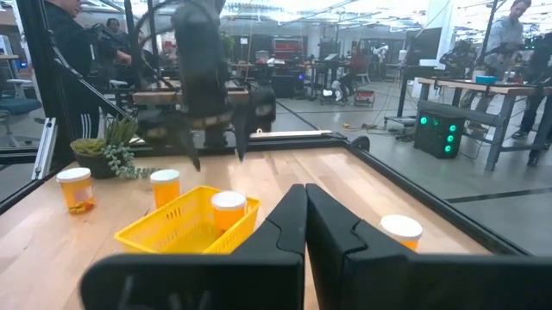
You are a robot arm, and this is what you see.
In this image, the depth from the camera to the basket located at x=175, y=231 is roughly 37.2 cm.
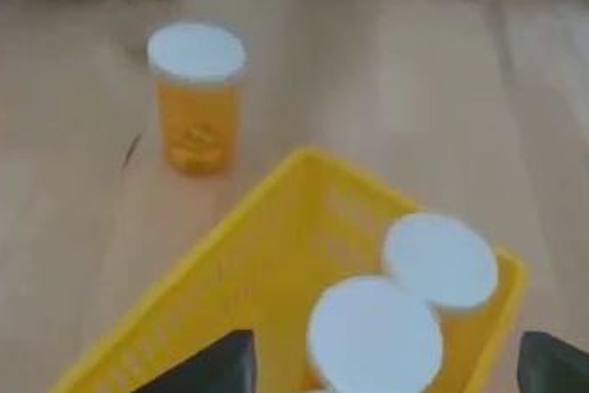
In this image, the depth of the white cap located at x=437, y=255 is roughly 22.1 cm.
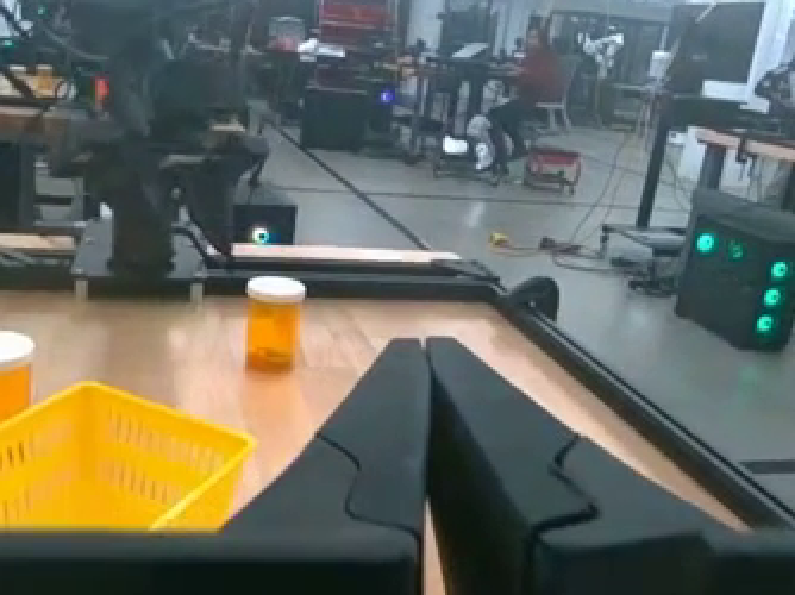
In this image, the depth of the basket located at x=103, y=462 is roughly 42.0 cm.
